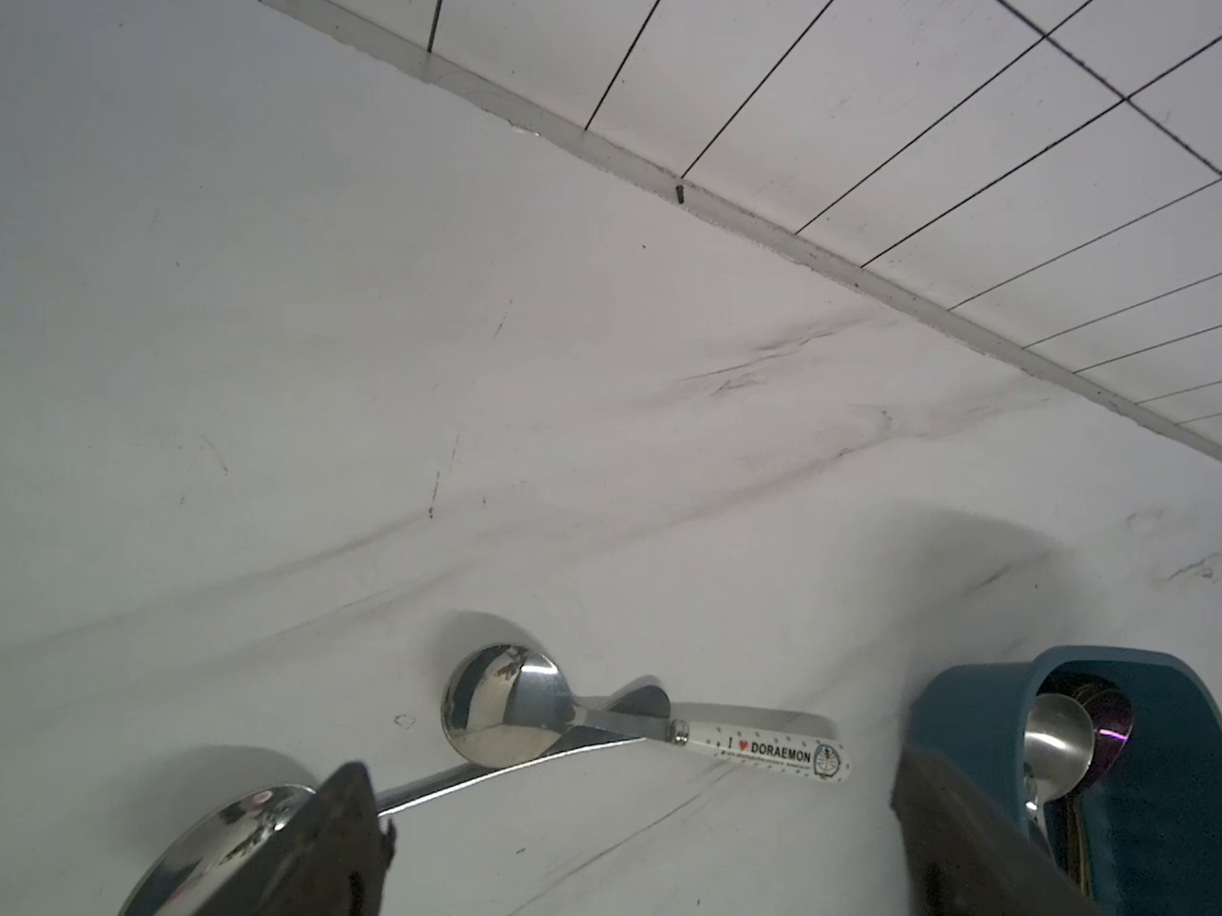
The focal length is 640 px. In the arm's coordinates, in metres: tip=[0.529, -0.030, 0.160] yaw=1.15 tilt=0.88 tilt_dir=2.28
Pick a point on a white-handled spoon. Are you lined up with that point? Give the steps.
White-handled spoon: at (507, 716)
Where the gripper would land if it went straight down: (432, 699)
Offset right in the picture ≈ 0.025 m
Offset up in the picture ≈ -0.006 m
Picture right, in the arm's axes = (cos(yaw), sin(yaw)) = (cos(1.15), sin(1.15)) = (0.408, 0.913)
Picture up, in the arm's axes = (-sin(yaw), cos(yaw)) = (-0.913, 0.408)
Move = offset right * picture right + offset up * picture up = 0.025 * (0.408, 0.913) + (-0.006) * (-0.913, 0.408) = (0.016, 0.020) m
Target = tip + move = (0.529, -0.030) + (0.016, 0.020) = (0.545, -0.010) m
Length of the move = sqrt(0.016^2 + 0.020^2) = 0.026 m
Lined up (within 0.02 m)? 0.026 >= 0.02, so no
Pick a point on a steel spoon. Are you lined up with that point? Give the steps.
Steel spoon: at (215, 854)
Where the gripper would land if it went straight down: (432, 699)
Offset right in the picture ≈ -0.057 m
Offset up in the picture ≈ -0.033 m
Picture right, in the arm's axes = (cos(yaw), sin(yaw)) = (cos(1.15), sin(1.15)) = (0.408, 0.913)
Picture up, in the arm's axes = (-sin(yaw), cos(yaw)) = (-0.913, 0.408)
Move = offset right * picture right + offset up * picture up = -0.057 * (0.408, 0.913) + (-0.033) * (-0.913, 0.408) = (0.007, -0.066) m
Target = tip + move = (0.529, -0.030) + (0.007, -0.066) = (0.536, -0.096) m
Length of the move = sqrt(0.007^2 + (-0.066)^2) = 0.066 m
Lined up (within 0.02 m)? 0.066 >= 0.02, so no
